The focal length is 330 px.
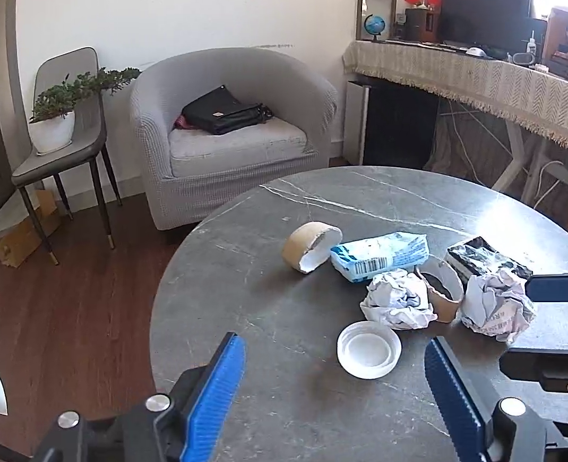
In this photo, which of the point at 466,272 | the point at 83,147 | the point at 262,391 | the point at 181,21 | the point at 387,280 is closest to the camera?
the point at 262,391

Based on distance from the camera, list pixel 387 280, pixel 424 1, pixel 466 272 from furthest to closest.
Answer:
pixel 424 1, pixel 466 272, pixel 387 280

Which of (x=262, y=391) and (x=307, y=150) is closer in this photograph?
(x=262, y=391)

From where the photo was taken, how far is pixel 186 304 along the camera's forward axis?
0.836ft

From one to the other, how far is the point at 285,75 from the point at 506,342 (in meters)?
1.225

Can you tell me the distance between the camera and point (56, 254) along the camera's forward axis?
1235mm

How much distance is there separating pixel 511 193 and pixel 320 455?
1.366 metres

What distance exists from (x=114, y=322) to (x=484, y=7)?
197.7 centimetres

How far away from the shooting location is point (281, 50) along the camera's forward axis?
4.852 ft

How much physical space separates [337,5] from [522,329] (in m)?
1.761

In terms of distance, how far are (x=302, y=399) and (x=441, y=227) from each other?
24.8 centimetres

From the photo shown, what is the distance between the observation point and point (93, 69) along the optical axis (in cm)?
115.7

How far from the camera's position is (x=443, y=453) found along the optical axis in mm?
138

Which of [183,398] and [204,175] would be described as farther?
[204,175]

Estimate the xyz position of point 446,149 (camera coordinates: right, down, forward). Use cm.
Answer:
(89.2, -47.4, 162.5)

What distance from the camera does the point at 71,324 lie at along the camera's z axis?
2.940 feet

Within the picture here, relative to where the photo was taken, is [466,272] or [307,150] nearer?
[466,272]

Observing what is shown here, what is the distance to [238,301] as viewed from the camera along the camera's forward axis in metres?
0.256

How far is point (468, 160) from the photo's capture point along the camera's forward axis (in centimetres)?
149.6

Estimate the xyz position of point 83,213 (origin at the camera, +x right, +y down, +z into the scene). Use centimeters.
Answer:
(-108.4, -11.1, 151.6)

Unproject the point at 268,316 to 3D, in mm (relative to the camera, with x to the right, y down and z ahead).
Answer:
(-12, 64, 242)

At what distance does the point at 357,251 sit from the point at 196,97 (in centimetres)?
131.5

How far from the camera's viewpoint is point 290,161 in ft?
3.734
